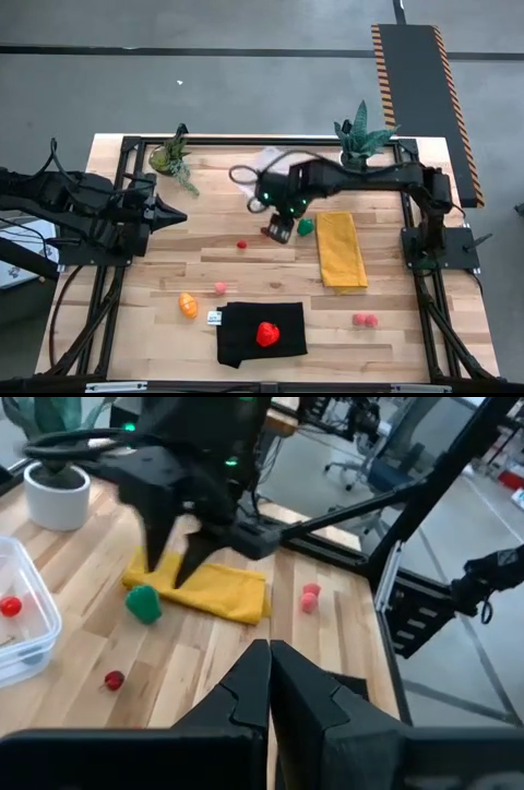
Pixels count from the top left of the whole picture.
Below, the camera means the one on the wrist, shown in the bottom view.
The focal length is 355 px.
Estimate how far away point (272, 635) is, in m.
0.579
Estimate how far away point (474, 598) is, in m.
0.816
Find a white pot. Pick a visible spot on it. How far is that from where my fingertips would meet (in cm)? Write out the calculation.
Where the fingertips would meet: at (274, 658), depth ≈ 11.0 cm
White pot: at (58, 494), depth ≈ 53.9 cm
Ahead = object depth - fingertip depth = 53.9 - 11.0 = 42.9 cm
Right of the fingertips ≈ -29.2 cm
Down from the fingertips ≈ -17.6 cm
Total distance = √(ahead² + right² + down²) = √(42.9² + (-29.2)² + (-17.6)²) = 54.8 cm
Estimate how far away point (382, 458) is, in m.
2.945
